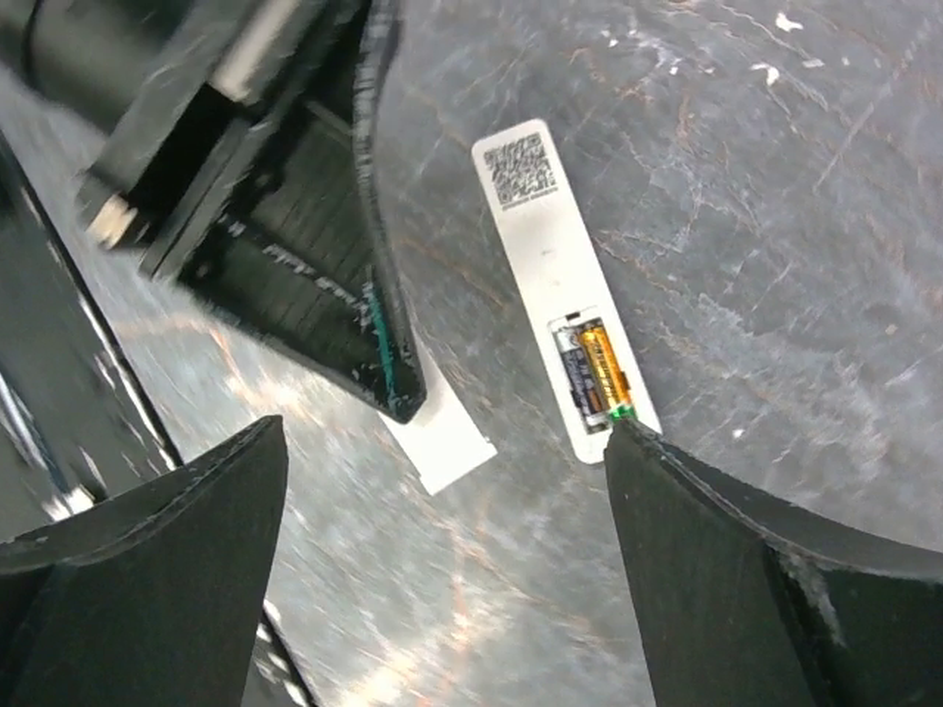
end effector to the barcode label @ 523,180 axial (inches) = 6
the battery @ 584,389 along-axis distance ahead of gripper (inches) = 3
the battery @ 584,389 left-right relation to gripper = right
